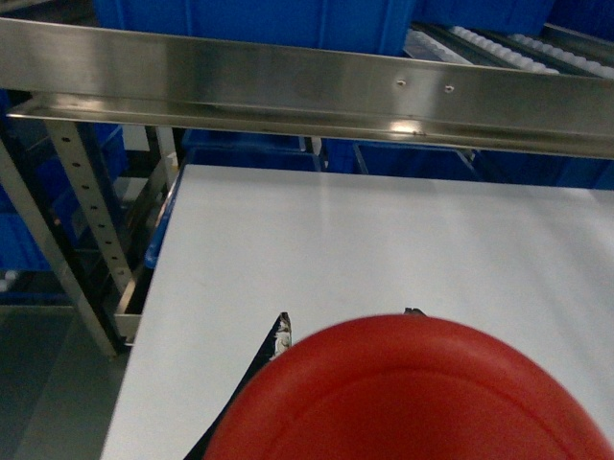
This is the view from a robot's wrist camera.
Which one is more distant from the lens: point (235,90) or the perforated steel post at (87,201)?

the perforated steel post at (87,201)

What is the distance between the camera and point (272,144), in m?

1.056m

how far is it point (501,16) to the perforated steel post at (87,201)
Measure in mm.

955mm

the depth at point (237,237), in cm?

44.9cm

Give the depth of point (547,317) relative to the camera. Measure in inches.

16.9in

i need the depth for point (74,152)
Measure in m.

0.620m

